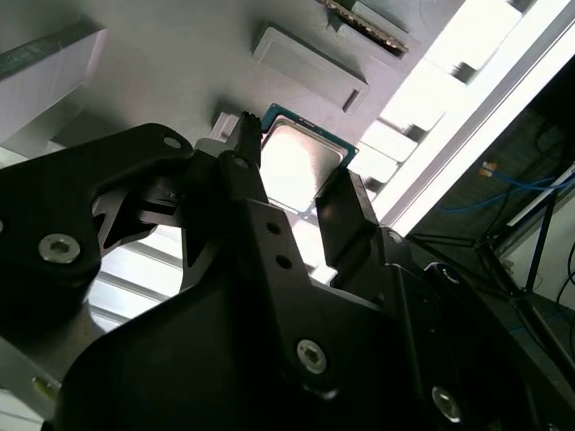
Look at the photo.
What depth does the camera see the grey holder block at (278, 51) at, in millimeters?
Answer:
Roughly 187mm.
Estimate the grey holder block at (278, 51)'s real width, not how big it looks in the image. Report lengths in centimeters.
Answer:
Roughly 1.6cm.
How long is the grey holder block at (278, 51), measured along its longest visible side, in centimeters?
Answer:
Roughly 5.7cm.
